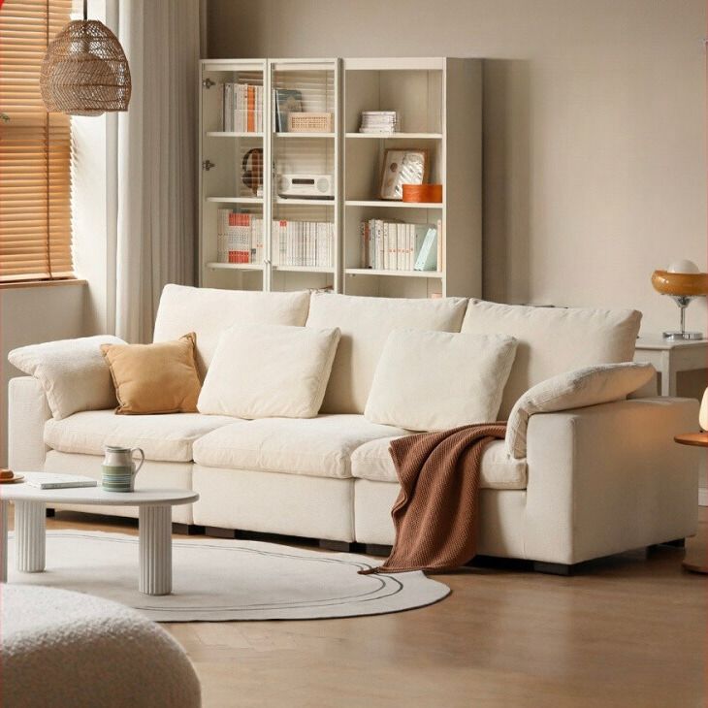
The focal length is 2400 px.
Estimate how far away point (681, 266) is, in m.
10.225
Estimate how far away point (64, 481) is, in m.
8.037
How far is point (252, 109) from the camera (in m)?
12.155
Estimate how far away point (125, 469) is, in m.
7.799
